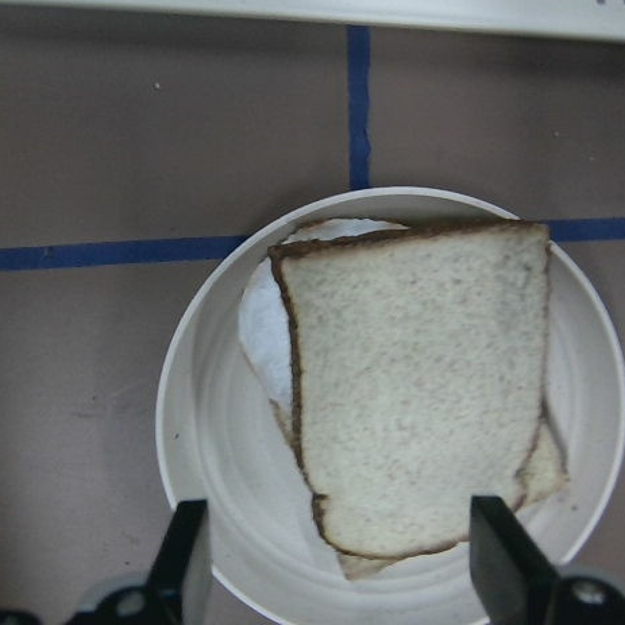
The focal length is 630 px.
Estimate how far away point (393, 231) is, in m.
0.24
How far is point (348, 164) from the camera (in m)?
0.28
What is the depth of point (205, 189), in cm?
27.5
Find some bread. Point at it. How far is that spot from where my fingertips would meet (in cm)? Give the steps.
Where the fingertips would meet: pixel (337, 527), depth ≈ 16.0 cm
Bread: pixel (419, 324), depth ≈ 23.7 cm
Forward = object depth - fingertip depth = 23.7 - 16.0 = 7.7 cm
Right of the fingertips ≈ 3.6 cm
Down from the fingertips ≈ -4.9 cm
Straight-line distance = sqrt(forward^2 + right^2 + down^2) = sqrt(7.7^2 + 3.6^2 + (-4.9)^2) = 9.8 cm
